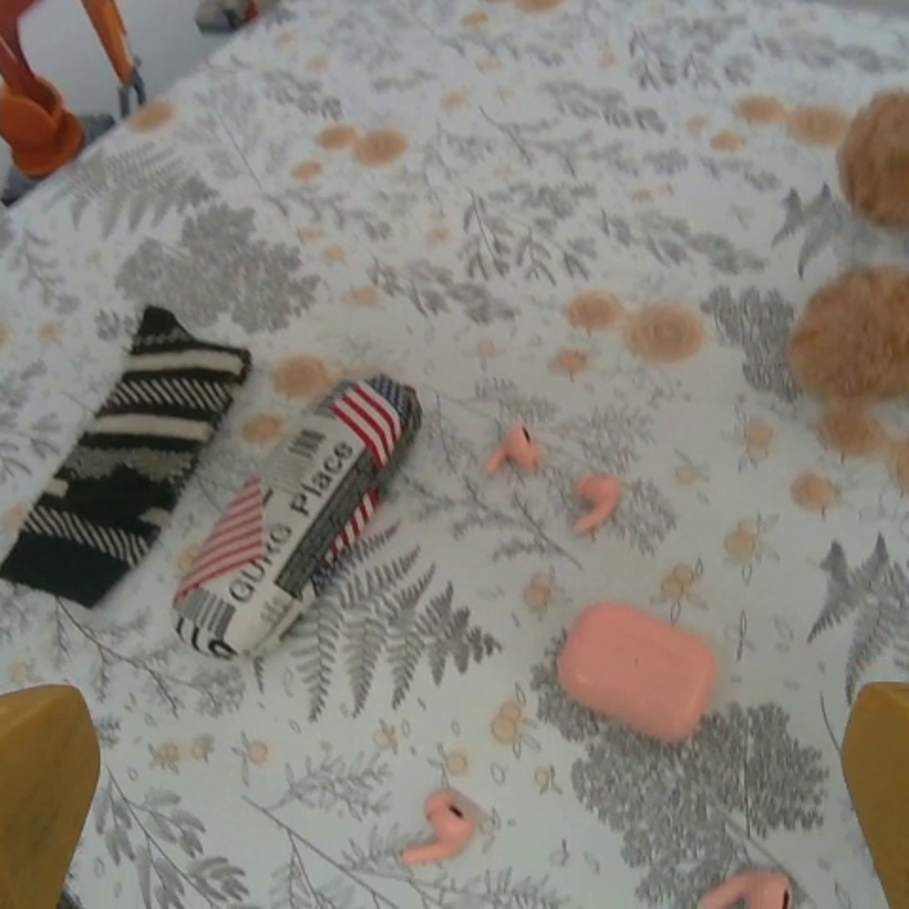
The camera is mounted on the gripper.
Input: Sliding the black-and-white striped pouch toward the red-striped roll? Push it right or left, as the camera sees it?
Output: right
Input: Looking through the camera, which side of the black-and-white striped pouch does the red-striped roll sit on, right or left?
Output: right
Input: Sorting the image centre and the closed pink case at (635, 667) by x ascending, which comes first, the centre or the object?
Output: the centre
